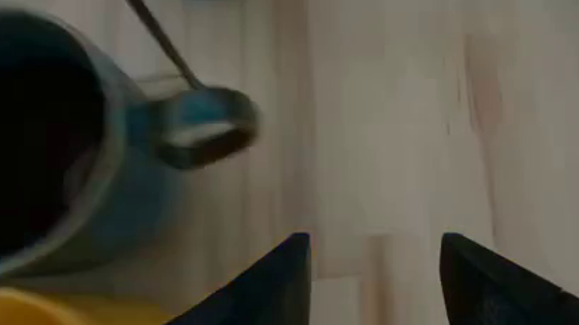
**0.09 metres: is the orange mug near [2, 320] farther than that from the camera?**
Yes.

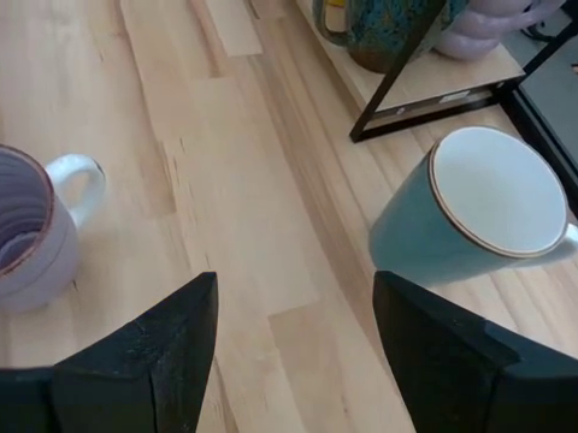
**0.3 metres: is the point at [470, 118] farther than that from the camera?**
Yes.

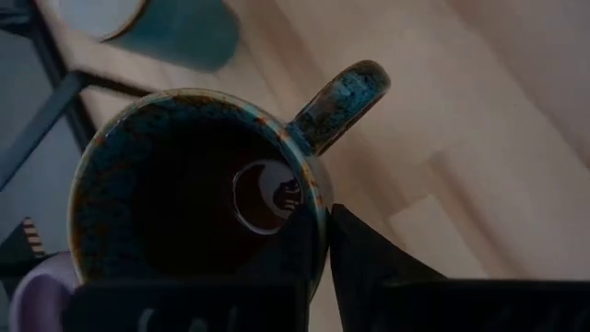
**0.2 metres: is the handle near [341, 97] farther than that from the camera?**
No.

